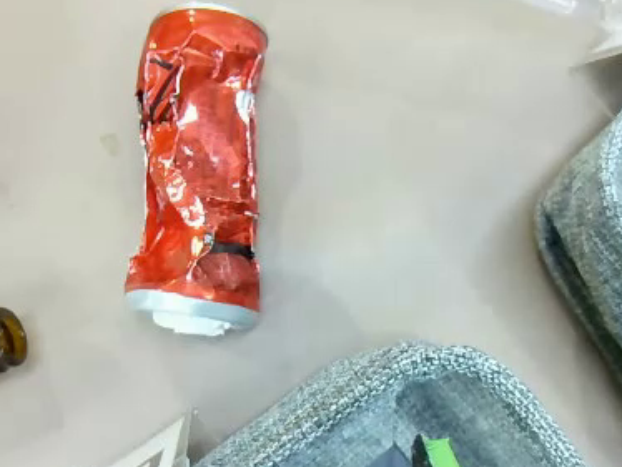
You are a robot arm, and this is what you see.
To fit around the shiny red crushed can, the fingers should spread 4.1 cm.
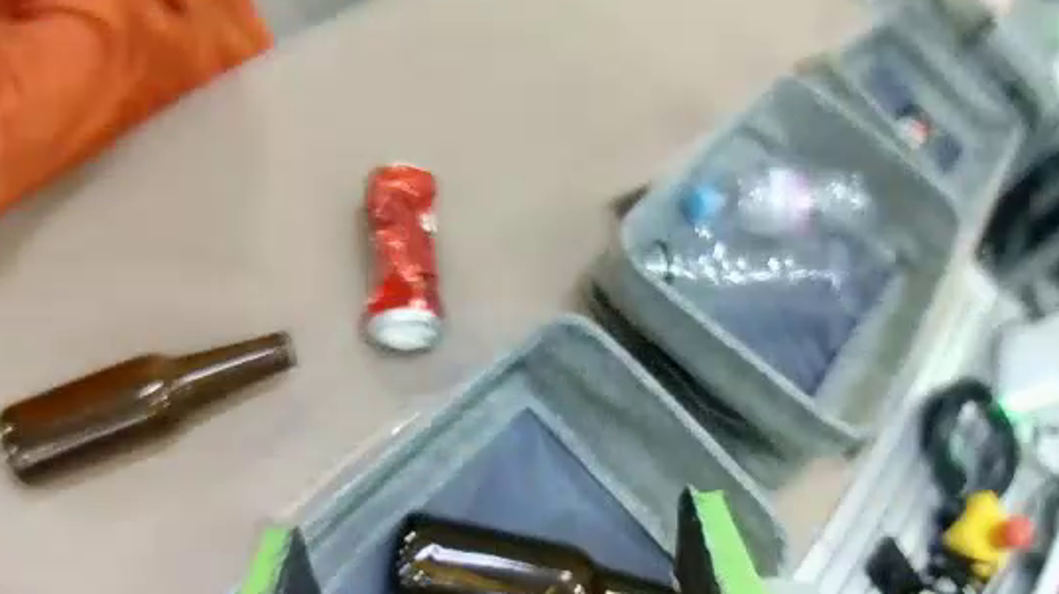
To fit around the red can, the fingers should spread 4.6 cm.
